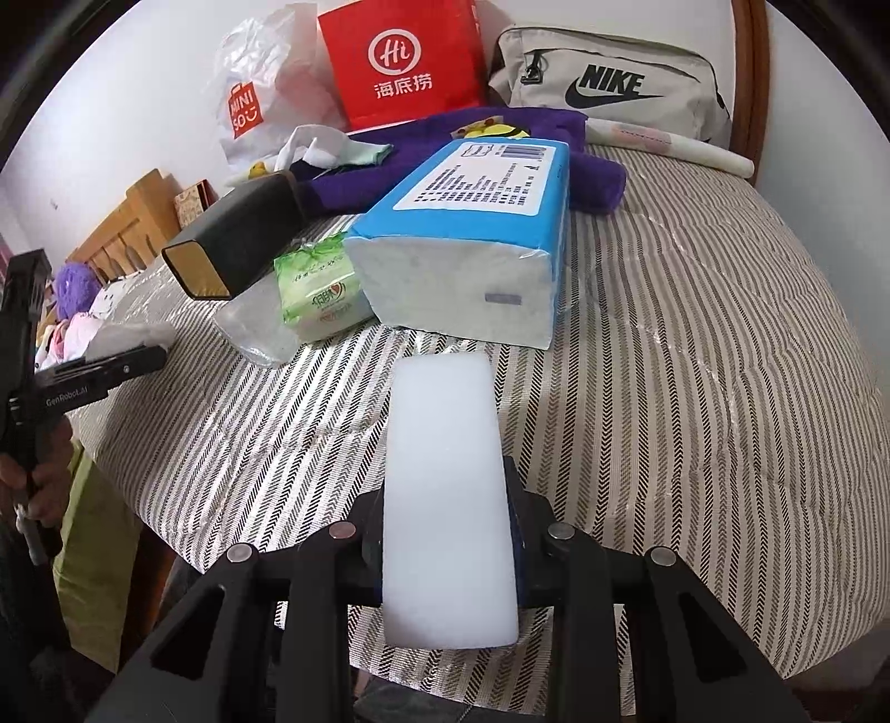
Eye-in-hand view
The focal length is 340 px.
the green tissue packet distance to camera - 15.9 cm
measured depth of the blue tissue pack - 11.8 cm
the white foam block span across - 3.0 cm
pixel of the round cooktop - Not found
